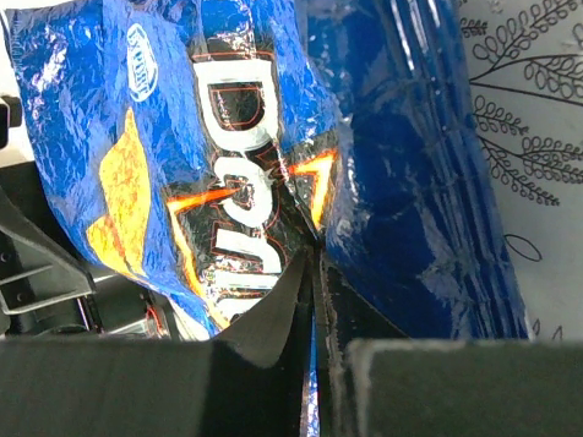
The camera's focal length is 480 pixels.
> Depth estimate for the point at <445, 320>, please. Use cm. Reply in plain English.
About 10.4 centimetres.
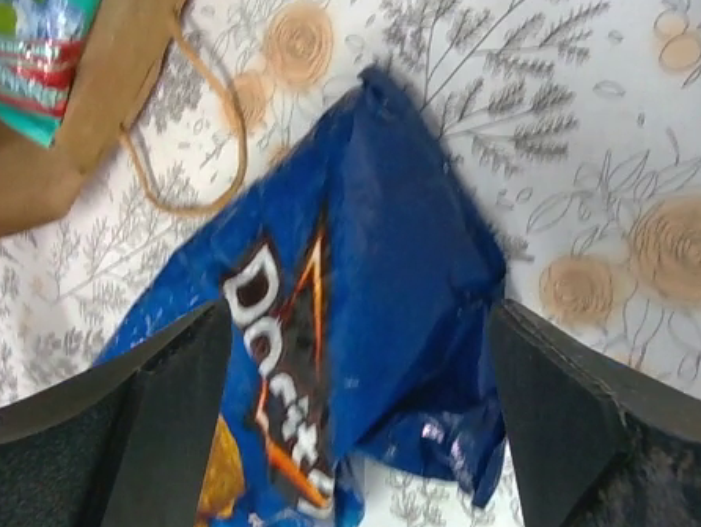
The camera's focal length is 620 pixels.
> Depth estimate for the point at <535, 14>, please. Use cm. Reply in plain English.
About 21.6 centimetres.
